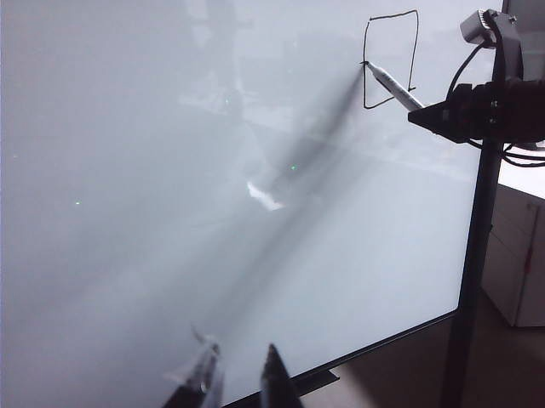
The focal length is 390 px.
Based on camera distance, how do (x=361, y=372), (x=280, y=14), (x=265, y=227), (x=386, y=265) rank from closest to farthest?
(x=280, y=14) < (x=265, y=227) < (x=386, y=265) < (x=361, y=372)

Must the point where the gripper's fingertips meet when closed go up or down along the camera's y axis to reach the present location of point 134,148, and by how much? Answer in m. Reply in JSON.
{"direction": "up", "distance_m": 0.098}

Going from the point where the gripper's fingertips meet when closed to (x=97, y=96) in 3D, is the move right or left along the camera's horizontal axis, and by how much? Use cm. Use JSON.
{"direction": "left", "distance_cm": 16.6}

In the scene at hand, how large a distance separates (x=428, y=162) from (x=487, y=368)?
3.995ft

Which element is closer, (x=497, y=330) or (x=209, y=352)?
(x=209, y=352)

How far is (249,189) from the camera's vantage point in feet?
1.606

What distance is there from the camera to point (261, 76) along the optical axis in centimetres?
44.7

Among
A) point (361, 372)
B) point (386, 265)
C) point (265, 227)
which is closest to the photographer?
point (265, 227)

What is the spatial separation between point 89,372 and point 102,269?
0.471 ft

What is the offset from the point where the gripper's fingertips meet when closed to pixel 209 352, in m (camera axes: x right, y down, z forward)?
(-0.088, 0.169, 0.448)

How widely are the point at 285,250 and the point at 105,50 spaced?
328 mm

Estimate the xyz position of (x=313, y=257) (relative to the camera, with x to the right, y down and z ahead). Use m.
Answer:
(0.051, 0.078, 0.578)

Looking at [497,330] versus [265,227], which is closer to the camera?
[265,227]

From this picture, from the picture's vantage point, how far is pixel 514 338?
159.1cm

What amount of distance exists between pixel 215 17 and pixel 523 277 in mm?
1617

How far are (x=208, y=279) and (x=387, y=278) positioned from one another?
1.072 feet

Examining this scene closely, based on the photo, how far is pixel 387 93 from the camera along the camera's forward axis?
54.0 centimetres

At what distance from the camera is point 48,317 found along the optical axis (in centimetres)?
43.1

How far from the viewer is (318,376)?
659mm

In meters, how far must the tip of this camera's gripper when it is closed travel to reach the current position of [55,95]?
0.356

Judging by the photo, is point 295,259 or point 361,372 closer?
point 295,259

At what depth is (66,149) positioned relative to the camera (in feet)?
1.239

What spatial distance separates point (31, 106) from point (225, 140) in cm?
19.0

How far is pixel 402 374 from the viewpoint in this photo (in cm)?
151.4

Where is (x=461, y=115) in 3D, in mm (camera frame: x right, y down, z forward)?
(182, -90, 388)

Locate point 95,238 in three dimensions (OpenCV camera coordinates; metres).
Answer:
(-0.199, 0.036, 0.421)

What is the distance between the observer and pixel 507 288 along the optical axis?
1656mm
